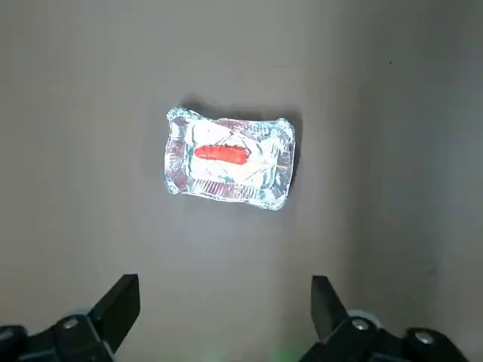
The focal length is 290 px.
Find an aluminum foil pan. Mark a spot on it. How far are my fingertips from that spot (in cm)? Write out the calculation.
Where the fingertips would meet: at (227, 280), depth ≈ 15.6 cm
Aluminum foil pan: at (177, 125), depth ≈ 52.1 cm
Forward = object depth − fingertip depth = 52.1 − 15.6 = 36.5 cm
Right of the fingertips ≈ -10.8 cm
Down from the fingertips ≈ -15.7 cm
Straight-line distance = √(forward² + right² + down²) = √(36.5² + (-10.8)² + (-15.7)²) = 41.2 cm
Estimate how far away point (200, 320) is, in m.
0.65
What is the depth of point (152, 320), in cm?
66.2
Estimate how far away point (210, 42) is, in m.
0.52
